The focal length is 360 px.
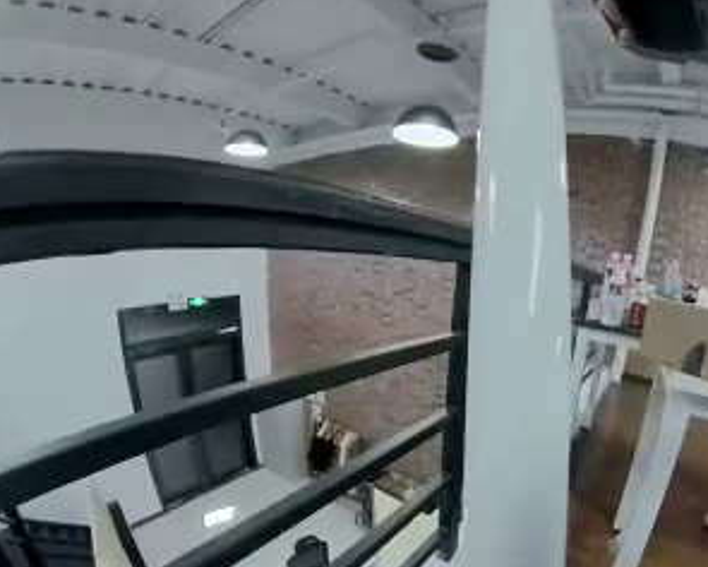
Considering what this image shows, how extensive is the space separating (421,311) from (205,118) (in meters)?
4.300

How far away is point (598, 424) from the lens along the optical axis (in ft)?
6.078

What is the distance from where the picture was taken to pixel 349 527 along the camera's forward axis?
15.063ft

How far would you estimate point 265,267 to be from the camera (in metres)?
6.843

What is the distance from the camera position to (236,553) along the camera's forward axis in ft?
1.244

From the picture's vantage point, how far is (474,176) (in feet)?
13.467

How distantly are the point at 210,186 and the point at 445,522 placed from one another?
0.899m

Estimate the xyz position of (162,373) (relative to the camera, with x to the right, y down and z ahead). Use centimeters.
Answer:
(-303.7, 120.7, 568.6)

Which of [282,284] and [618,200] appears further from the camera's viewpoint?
[282,284]

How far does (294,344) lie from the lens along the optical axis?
648.5 cm

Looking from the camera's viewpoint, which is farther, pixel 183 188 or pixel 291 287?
pixel 291 287

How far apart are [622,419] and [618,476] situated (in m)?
0.883

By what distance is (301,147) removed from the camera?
610.5cm

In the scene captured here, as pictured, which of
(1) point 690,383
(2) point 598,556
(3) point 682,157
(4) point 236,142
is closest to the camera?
(1) point 690,383

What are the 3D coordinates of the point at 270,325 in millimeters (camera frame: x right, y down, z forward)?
(-1544, 724, 6992)

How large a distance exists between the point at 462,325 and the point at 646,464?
0.895m

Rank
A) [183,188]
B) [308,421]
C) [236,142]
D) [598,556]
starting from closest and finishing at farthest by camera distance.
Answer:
[183,188], [598,556], [236,142], [308,421]

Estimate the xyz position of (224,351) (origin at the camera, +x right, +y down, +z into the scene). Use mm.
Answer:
(-2245, 1070, 6444)

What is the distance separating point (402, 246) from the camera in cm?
57.9

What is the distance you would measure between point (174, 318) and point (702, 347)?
6.339 meters

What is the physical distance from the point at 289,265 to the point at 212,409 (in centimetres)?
616.6

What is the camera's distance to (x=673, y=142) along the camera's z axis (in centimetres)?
261.6
